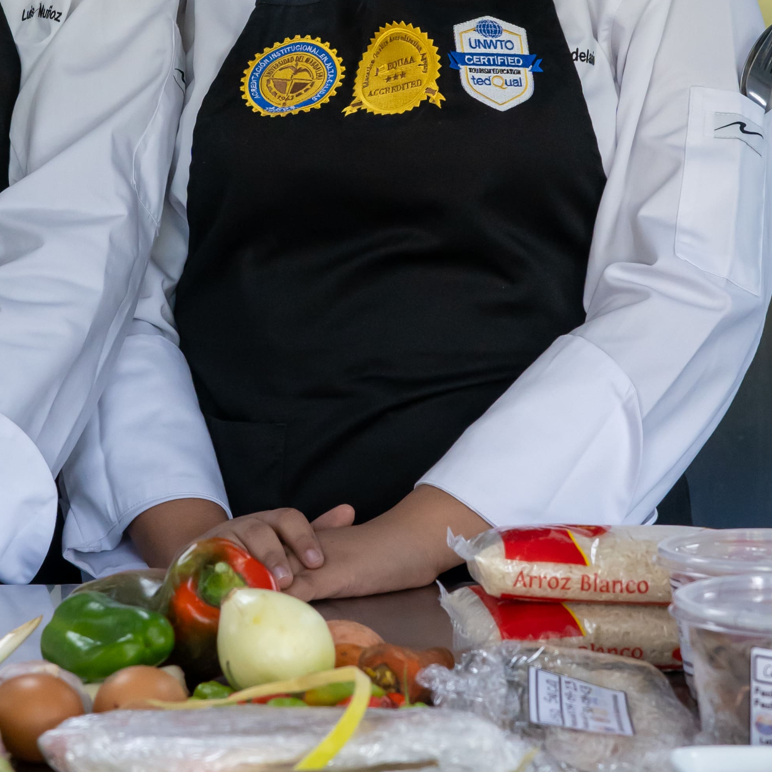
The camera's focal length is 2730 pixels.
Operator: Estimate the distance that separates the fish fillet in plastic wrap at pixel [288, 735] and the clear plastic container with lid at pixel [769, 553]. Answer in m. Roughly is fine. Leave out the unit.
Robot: 0.3
